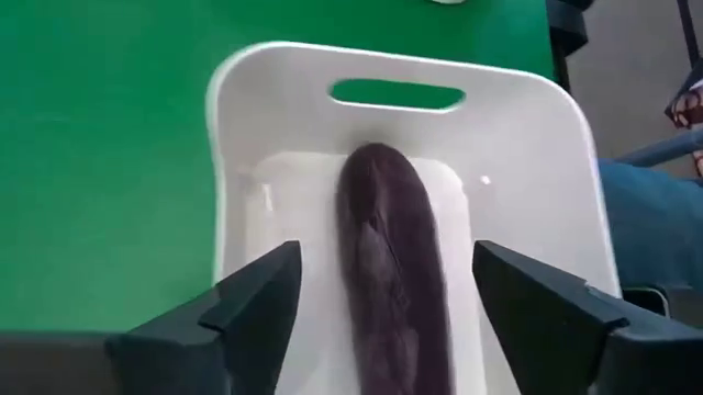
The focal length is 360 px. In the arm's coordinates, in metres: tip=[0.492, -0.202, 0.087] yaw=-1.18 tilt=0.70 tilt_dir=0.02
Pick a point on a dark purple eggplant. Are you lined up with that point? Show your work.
Dark purple eggplant: pixel (389, 251)
Where the gripper would land if lowered vertically: (331, 281)
Error right in the image: about 0.018 m
Error up in the image: about 0.011 m
Image right, in the arm's axes = (cos(yaw), sin(yaw)) = (cos(-1.18), sin(-1.18)) = (0.381, -0.925)
Image up, in the arm's axes = (-sin(yaw), cos(yaw)) = (0.925, 0.381)
Move = error right * image right + error up * image up = 0.018 * (0.381, -0.925) + 0.011 * (0.925, 0.381) = (0.017, -0.012) m
Target = tip + move = (0.492, -0.202) + (0.017, -0.012) = (0.509, -0.214) m
Distance to move = sqrt(0.017^2 + (-0.012)^2) = 0.021 m
Lined up (within 0.02 m)? 0.021 >= 0.02, so no
